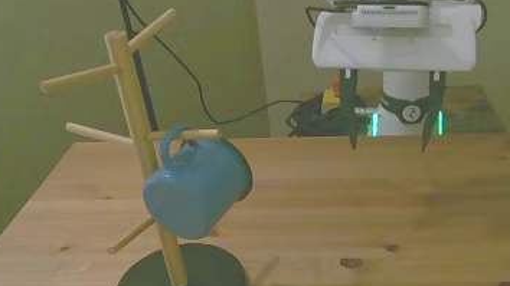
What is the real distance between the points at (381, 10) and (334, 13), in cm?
5.6
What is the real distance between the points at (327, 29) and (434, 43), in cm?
13.0
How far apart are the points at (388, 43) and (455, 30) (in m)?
0.080
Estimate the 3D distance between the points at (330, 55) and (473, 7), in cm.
17.8
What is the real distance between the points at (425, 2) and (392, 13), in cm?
4.1
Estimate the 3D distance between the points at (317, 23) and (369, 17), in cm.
6.3
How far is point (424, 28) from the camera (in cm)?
67.3
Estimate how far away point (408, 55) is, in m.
0.678
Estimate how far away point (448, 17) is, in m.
0.663
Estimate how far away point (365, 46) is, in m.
0.687
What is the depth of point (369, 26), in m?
0.686
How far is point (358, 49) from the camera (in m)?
0.689
